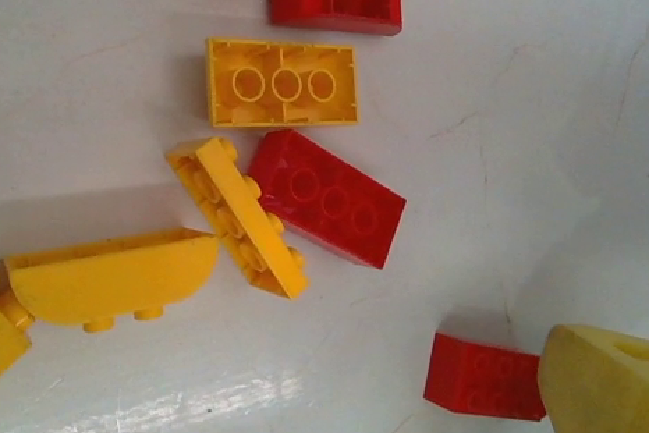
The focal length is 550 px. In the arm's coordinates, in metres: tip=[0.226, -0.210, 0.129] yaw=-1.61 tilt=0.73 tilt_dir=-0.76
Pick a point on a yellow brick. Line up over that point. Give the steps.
Yellow brick: at (265, 84)
Spot straight below the gripper: (127, 288)
Error right in the picture ~ 0.052 m
Error up in the picture ~ 0.067 m
Picture right, in the arm's axes = (cos(yaw), sin(yaw)) = (cos(-1.61), sin(-1.61)) = (-0.039, -0.999)
Picture up, in the arm's axes = (-sin(yaw), cos(yaw)) = (0.999, -0.039)
Move = error right * picture right + error up * picture up = 0.052 * (-0.039, -0.999) + 0.067 * (0.999, -0.039) = (0.065, -0.055) m
New position = tip + move = (0.226, -0.210) + (0.065, -0.055) = (0.291, -0.265) m
Distance to move = sqrt(0.065**2 + (-0.055)**2) = 0.085 m
Lined up before the move (within 0.02 m)? 0.085 >= 0.02, so no
